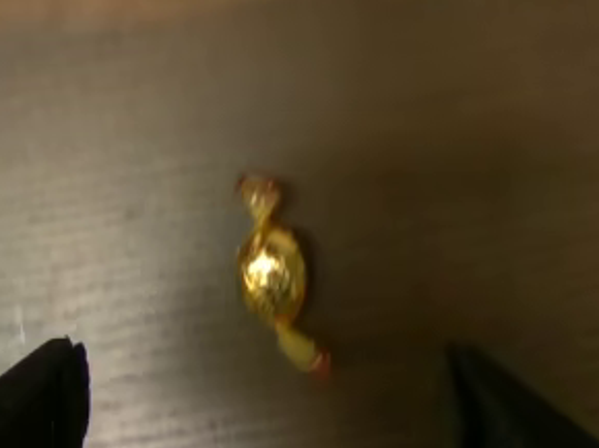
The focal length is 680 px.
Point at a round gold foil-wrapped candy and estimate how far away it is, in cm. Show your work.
Location: (271, 265)
Opposite edges: (247, 175), (295, 365)
Size in pixels = sqrt((295 - 247)^2 + (365 - 175)^2) = 196 px
Actual size ≈ 5.5 cm
Distance = focal length * actual size / size in pixels = 680 * 5.5 / 196 = 19.1 cm
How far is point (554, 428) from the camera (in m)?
0.070
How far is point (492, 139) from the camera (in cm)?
20.7
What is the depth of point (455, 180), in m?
0.204
